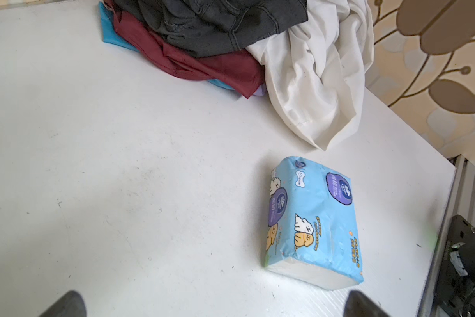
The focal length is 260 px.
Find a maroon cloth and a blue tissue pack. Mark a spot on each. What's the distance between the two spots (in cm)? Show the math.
Maroon cloth: at (235, 68), depth ≈ 46.5 cm
Blue tissue pack: at (311, 241), depth ≈ 28.6 cm
Gap in the image plane ≈ 24.2 cm
Depth gap = 46.5 − 28.6 = 17.9 cm
Total distance = √(gap in the image plane² + depth gap²) = √(24.2² + 17.9²) = 30.1 cm
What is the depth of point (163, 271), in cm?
28.1
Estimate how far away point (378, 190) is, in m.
0.460
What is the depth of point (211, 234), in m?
0.320
